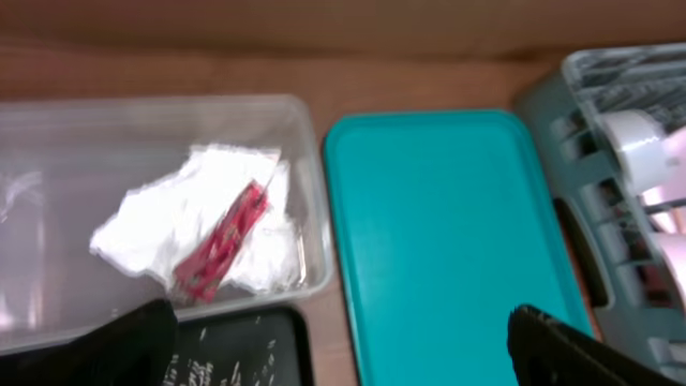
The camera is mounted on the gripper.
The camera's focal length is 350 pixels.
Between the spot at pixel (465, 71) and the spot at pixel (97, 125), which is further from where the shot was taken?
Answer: The spot at pixel (465, 71).
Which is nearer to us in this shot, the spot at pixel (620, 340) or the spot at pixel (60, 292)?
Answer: The spot at pixel (60, 292).
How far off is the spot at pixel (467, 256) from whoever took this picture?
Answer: About 44.4 cm.
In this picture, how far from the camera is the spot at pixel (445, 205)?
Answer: About 45.8 cm.
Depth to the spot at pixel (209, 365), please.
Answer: About 34.4 cm.
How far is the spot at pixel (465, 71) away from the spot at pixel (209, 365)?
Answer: About 52.1 cm.
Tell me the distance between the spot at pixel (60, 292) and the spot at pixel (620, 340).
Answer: About 62.9 cm.
